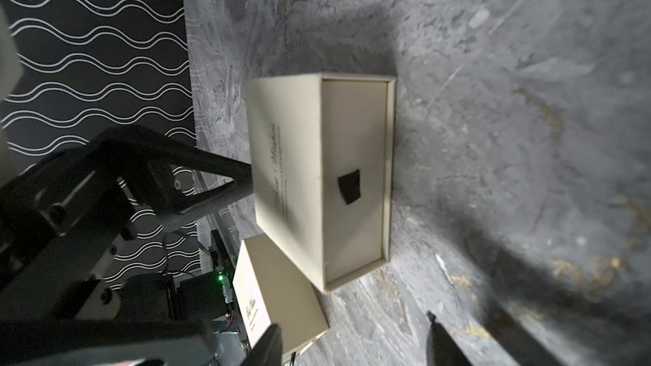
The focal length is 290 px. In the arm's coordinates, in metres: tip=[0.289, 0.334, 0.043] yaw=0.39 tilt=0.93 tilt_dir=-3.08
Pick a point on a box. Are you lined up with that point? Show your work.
Box: pixel (319, 118)
Spot straight below the gripper: (427, 298)
Error right in the image ≈ -0.020 m
Error up in the image ≈ 0.068 m
Image right, in the arm's axes = (cos(yaw), sin(yaw)) = (cos(0.39), sin(0.39)) = (0.925, 0.380)
Image up, in the arm's axes = (-sin(yaw), cos(yaw)) = (-0.380, 0.925)
Move = error right × image right + error up × image up = -0.020 × (0.925, 0.380) + 0.068 × (-0.380, 0.925) = (-0.044, 0.055) m
New position = tip + move = (0.289, 0.334) + (-0.044, 0.055) = (0.245, 0.389) m
Length of the move = √((-0.044)² + 0.055²) = 0.070 m
Lined up (within 0.02 m)? 0.070 ≥ 0.02, so no
